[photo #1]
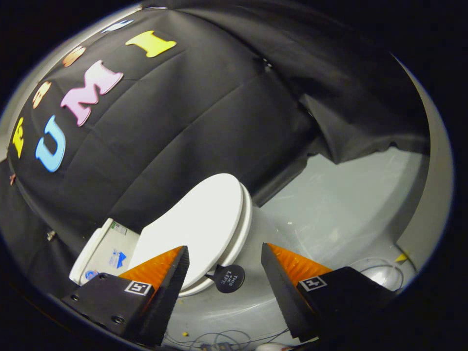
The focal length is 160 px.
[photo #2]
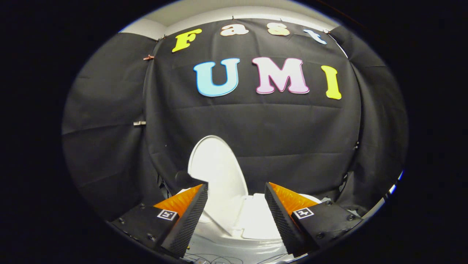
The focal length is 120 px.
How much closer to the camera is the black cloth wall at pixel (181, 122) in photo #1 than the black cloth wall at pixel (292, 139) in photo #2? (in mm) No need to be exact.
101 mm

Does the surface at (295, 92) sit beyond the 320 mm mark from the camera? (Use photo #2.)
yes

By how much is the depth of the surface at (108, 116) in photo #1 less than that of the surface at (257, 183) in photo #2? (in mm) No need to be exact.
298 mm

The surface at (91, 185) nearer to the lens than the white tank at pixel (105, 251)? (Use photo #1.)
no

